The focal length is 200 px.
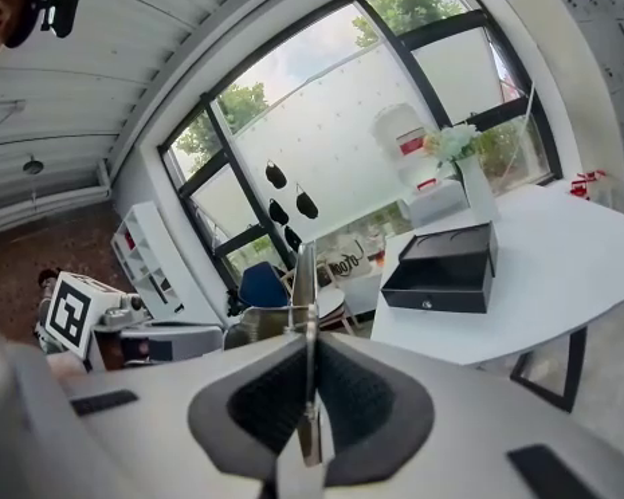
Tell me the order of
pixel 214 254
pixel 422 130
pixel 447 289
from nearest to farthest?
1. pixel 447 289
2. pixel 422 130
3. pixel 214 254

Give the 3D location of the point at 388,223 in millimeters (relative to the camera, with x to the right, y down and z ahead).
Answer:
(691, -231, 1742)

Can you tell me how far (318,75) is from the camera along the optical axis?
133.7 centimetres

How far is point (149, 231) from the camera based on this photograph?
66.12 inches

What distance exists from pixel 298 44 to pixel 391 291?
206.2cm

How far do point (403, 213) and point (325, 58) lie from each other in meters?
1.515

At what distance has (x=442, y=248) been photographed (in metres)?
0.472

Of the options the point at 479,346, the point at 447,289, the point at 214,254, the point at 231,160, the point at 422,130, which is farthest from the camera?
the point at 214,254

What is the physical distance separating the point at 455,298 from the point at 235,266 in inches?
91.85

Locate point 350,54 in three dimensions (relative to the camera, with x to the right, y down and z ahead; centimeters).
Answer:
(31.7, -158.4, 120.3)

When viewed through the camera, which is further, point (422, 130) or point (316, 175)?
point (316, 175)

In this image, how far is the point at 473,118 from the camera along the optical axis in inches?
44.43

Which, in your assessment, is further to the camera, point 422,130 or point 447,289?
point 422,130

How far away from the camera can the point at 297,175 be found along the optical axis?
1689mm

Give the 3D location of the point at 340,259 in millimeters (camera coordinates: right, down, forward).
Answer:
(222, 81, 1584)

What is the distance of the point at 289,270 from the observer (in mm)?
1951

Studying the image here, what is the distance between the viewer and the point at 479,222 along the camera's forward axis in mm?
586

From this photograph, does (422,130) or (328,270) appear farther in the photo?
(328,270)

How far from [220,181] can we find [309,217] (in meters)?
1.046

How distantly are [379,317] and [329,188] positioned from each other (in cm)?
136.9

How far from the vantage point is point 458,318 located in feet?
1.118

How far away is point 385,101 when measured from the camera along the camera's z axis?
1.286 m

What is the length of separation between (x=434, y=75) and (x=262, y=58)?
4.945ft
